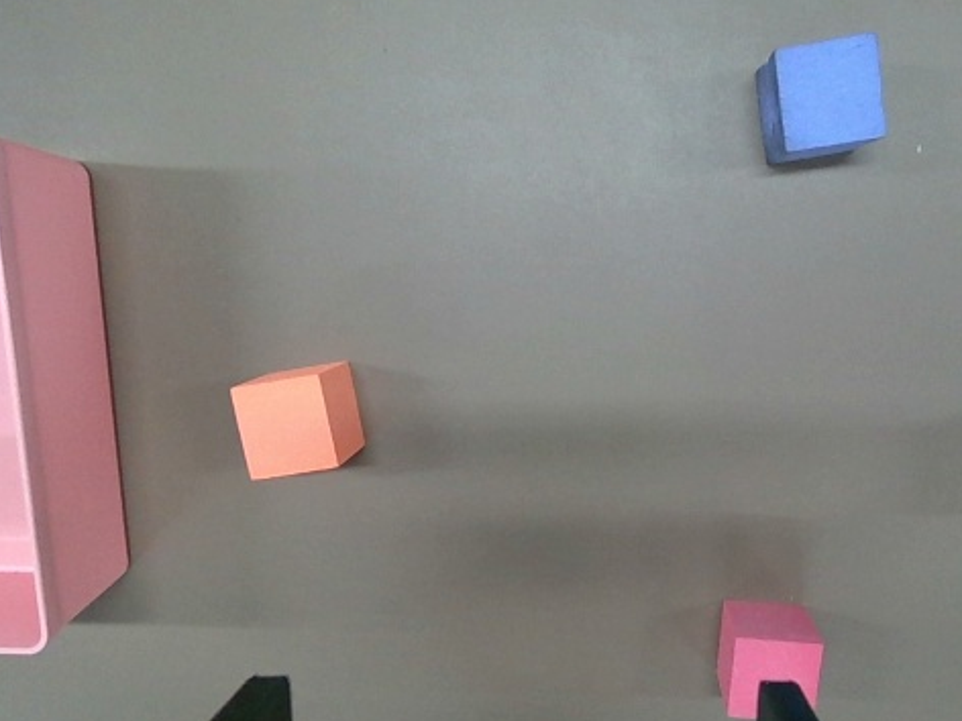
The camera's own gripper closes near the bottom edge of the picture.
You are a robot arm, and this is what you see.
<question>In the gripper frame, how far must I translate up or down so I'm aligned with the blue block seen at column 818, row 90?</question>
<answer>Up by 215 mm</answer>
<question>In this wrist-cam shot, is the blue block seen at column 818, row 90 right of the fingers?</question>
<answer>Yes</answer>
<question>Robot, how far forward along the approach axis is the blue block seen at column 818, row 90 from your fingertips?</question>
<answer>312 mm</answer>
